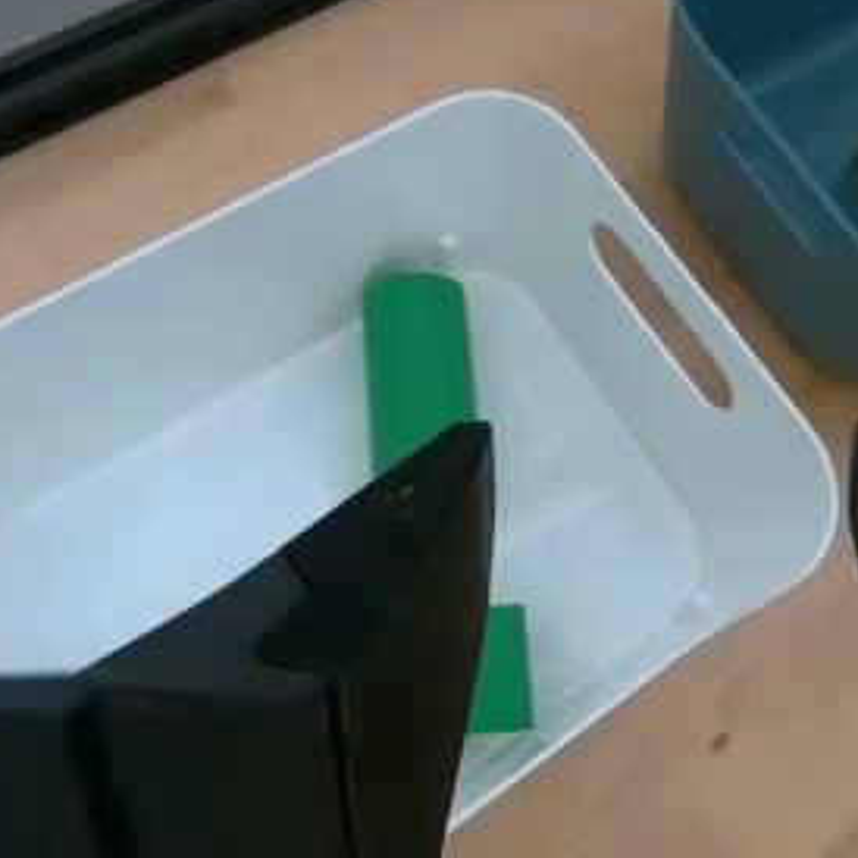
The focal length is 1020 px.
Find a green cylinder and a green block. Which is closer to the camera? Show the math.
Green cylinder: at (414, 299), depth: about 28.9 cm
Green block: at (505, 696), depth: about 24.6 cm
Compare the depths: 24.6 < 28.9
Closer: green block
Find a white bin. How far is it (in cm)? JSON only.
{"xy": [32, 493], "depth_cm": 27.0}
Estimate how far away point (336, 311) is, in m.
0.30
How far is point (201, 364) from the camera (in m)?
0.28
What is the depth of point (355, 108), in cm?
34.2
